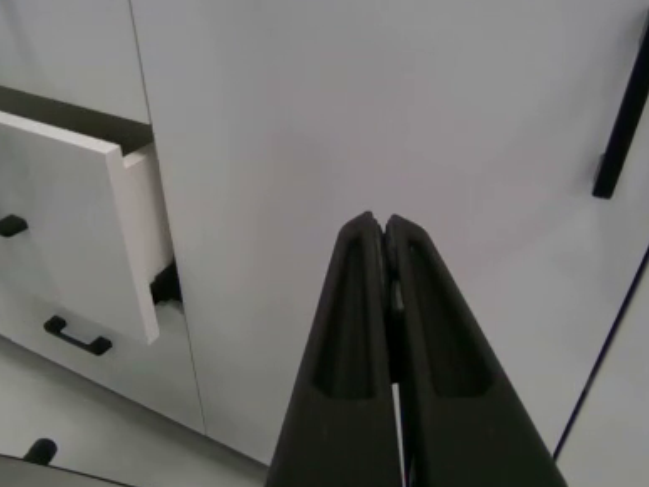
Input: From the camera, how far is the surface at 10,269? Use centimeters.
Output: 63.9 centimeters
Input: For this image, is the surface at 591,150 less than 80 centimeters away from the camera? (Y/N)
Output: Y
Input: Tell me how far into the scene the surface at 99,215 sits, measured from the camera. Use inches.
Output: 19.5 inches
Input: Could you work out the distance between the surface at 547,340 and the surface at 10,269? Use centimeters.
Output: 58.1 centimeters
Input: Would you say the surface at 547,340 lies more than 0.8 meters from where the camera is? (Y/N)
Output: N
